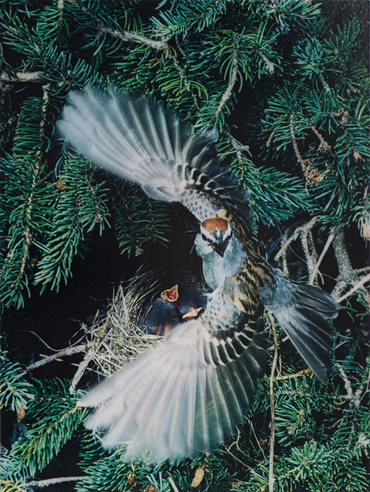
How far away from the viewer does the bird in flight sit? Measure in cm. Round it.
21
Give me the direct distance from the bird in flight at <234, 270> to pixel <207, 190>. Measure in cm. Round it.
4
Tell me the distance from the viewpoint to pixel <207, 190>. Measure in cm. Round it.
22
Depth of pixel <13, 62> from the viewer? Measure in cm. Round it.
21
Find the depth of pixel <39, 259>. Measure in cm. Round it.
21
Check whether the distance from the camera to pixel <250, 411> is below 10 cm. (yes/no)
no
